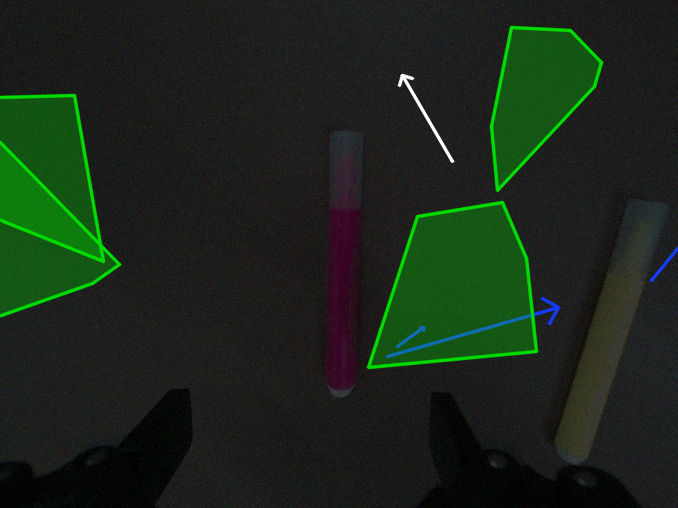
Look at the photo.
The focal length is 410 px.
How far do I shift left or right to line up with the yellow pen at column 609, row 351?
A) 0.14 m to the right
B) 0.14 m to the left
A) 0.14 m to the right
